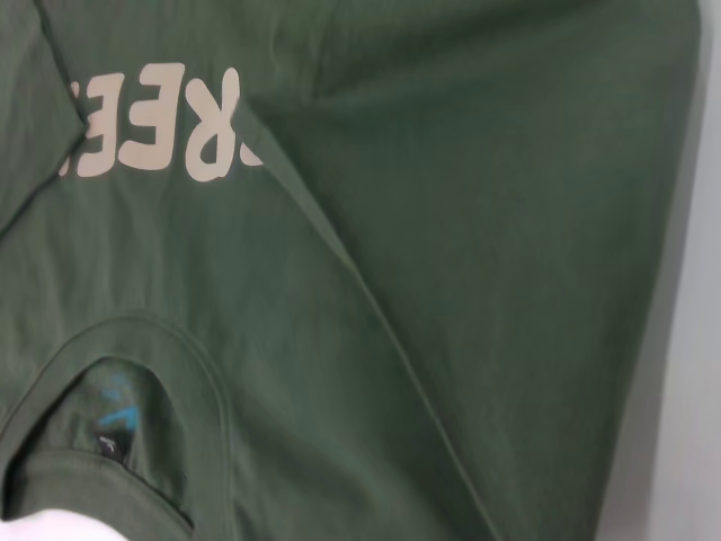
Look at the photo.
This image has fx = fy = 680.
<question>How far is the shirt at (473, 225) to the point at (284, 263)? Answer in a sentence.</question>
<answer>They're about 0.085 meters apart.</answer>
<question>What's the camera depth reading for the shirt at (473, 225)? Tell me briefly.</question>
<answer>Around 0.236 meters.</answer>
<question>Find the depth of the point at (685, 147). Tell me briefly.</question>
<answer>0.204 meters from the camera.</answer>
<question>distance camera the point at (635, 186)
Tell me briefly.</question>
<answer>Maybe 0.210 meters.</answer>
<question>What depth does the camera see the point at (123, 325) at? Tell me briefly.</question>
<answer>Maybe 0.330 meters.</answer>
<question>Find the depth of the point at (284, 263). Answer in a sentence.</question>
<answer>It's about 0.281 meters away.</answer>
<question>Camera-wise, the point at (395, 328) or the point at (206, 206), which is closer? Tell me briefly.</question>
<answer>Going with the point at (395, 328).</answer>
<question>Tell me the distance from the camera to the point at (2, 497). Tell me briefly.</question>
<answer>Looks like 0.352 meters.</answer>
